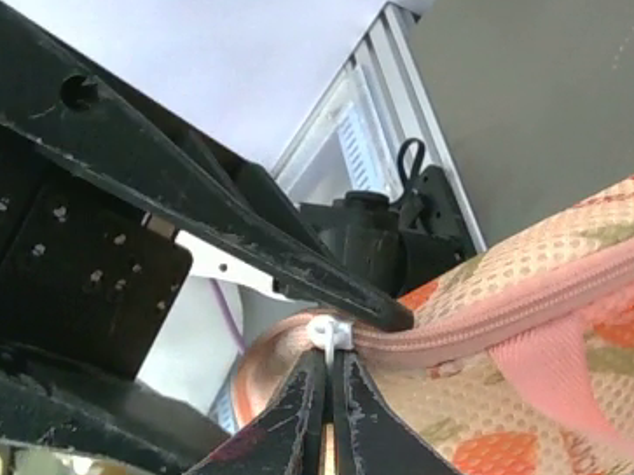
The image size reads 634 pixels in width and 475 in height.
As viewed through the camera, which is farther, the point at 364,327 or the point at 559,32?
the point at 559,32

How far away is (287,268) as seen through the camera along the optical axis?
145 millimetres

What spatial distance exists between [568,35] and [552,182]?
107mm

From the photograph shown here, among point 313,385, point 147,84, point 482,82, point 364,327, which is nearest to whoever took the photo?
point 313,385

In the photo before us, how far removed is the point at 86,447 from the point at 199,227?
5.4cm

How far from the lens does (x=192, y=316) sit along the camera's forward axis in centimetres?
80.3

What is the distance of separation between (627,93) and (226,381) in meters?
0.608

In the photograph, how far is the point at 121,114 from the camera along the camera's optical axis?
0.436ft

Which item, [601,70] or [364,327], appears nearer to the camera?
[364,327]

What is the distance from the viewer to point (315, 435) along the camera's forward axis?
97 millimetres

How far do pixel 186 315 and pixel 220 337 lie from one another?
5.4 centimetres

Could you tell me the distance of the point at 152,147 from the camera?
0.135 meters

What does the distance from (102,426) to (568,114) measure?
0.419 m

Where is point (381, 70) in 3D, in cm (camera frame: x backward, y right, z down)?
(-69.5, 6.6, -16.7)

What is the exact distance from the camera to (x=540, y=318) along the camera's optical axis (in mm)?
145

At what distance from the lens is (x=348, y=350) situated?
0.456 ft

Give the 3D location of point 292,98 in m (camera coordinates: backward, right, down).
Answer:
(-0.788, -0.027, -0.157)

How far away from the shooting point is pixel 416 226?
58.7 centimetres

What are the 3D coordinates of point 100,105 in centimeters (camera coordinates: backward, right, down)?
(-13.2, -4.1, -2.5)

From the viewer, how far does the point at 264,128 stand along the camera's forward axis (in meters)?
0.816

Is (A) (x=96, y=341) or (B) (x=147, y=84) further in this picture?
(B) (x=147, y=84)

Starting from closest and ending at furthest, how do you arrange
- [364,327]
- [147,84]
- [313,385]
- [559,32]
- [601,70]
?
[313,385]
[364,327]
[601,70]
[559,32]
[147,84]

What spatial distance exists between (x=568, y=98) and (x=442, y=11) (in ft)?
0.630
